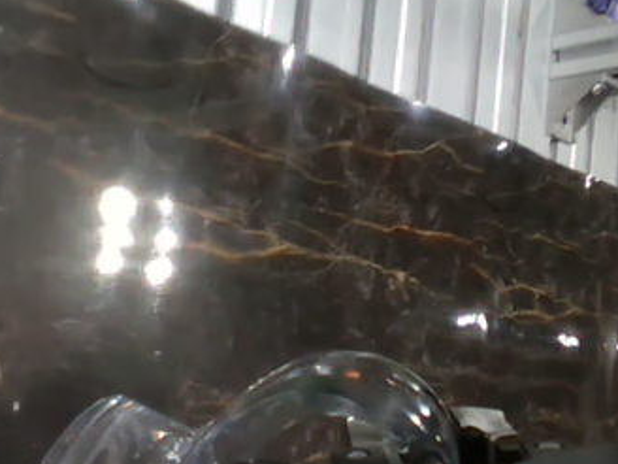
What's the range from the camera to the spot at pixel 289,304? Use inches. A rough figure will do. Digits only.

15

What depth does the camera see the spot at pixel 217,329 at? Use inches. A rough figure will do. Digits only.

14

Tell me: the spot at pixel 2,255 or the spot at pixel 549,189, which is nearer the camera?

spot at pixel 2,255

